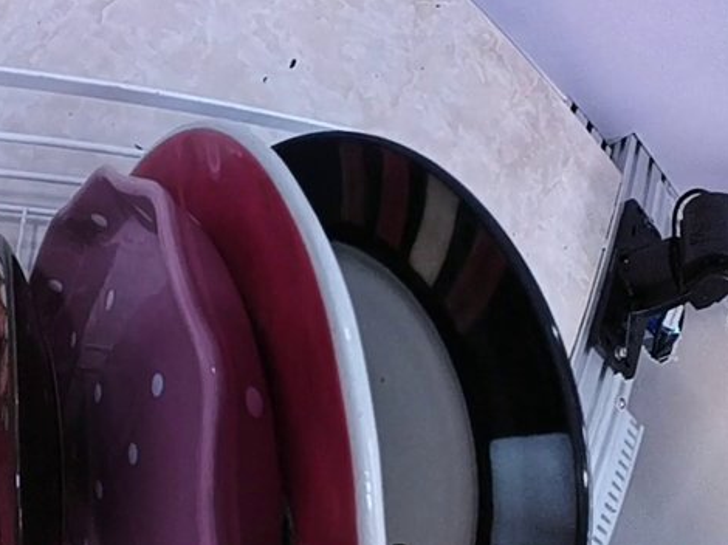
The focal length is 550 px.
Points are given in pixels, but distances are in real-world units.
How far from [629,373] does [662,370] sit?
8.3cm

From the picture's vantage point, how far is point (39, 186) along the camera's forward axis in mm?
255

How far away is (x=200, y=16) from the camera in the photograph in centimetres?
33.6

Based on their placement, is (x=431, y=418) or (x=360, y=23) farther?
(x=360, y=23)

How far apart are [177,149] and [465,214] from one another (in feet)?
0.260

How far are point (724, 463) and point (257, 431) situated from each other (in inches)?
27.66

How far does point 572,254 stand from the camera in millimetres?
477

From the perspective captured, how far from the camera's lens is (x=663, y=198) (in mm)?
619

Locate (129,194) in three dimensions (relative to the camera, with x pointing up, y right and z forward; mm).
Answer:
(22, -64, 140)

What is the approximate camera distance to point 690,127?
57.4 cm

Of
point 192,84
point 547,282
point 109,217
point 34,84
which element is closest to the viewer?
point 109,217

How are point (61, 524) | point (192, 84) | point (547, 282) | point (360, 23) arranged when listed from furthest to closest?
1. point (547, 282)
2. point (360, 23)
3. point (192, 84)
4. point (61, 524)

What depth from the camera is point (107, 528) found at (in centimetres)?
14.7

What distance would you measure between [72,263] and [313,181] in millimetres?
100

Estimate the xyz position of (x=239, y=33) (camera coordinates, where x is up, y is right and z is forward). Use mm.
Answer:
(166, -85, 349)

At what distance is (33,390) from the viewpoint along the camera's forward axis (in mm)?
116

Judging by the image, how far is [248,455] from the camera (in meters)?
0.096

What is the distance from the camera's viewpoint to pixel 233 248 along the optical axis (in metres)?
0.118

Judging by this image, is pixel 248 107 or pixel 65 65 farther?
pixel 248 107

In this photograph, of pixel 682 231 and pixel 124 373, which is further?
pixel 682 231

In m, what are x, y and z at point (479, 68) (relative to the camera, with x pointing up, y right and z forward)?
(0.189, 0.108, 0.479)

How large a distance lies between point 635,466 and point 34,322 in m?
0.507

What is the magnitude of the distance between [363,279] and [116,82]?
0.770 ft
